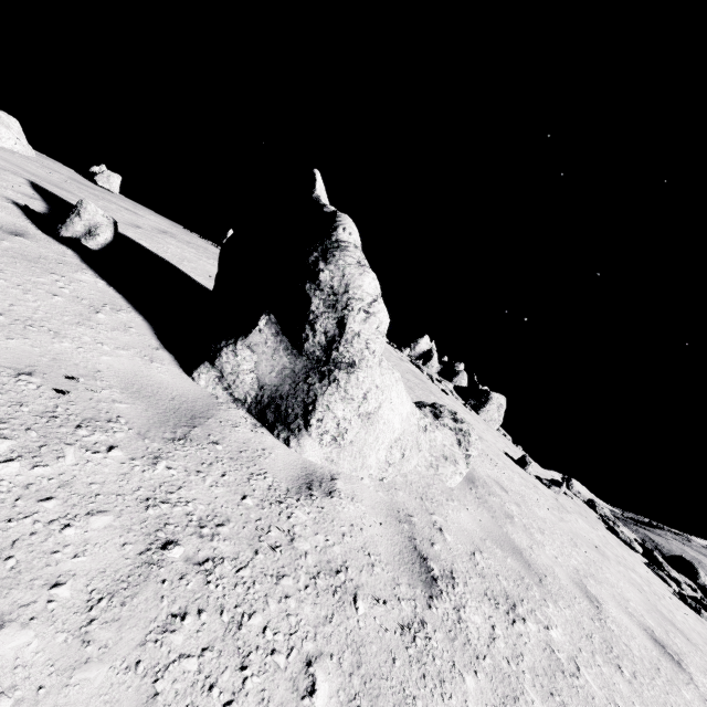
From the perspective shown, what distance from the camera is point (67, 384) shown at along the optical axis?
7.52ft

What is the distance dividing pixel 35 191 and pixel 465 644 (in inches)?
319

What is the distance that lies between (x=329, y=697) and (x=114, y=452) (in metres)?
1.63

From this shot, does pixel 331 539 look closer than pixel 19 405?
No

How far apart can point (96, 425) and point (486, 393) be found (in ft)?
93.0

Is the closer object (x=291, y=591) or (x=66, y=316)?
(x=291, y=591)

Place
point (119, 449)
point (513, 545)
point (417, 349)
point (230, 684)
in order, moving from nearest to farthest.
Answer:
point (230, 684) < point (119, 449) < point (513, 545) < point (417, 349)

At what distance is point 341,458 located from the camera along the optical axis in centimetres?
347

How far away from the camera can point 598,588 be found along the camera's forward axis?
5.02 m

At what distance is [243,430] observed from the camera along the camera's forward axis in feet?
10.1

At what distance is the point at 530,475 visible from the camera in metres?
11.4

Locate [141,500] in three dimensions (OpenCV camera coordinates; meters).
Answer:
(-1.10, 0.77, 1.84)

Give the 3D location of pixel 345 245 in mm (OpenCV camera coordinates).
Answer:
(-83, -1077, 3533)

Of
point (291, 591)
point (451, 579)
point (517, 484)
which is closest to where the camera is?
point (291, 591)

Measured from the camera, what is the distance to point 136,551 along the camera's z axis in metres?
1.58

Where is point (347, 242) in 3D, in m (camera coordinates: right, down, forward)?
(-0.06, -1.11, 3.54)

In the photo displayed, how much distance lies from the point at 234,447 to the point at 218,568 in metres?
1.10

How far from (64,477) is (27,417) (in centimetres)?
47

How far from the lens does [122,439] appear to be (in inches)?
84.4

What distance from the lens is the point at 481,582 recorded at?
3.11 meters

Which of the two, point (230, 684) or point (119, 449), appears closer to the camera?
point (230, 684)

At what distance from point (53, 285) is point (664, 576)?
15.2 metres

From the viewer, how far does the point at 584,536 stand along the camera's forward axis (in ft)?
24.9
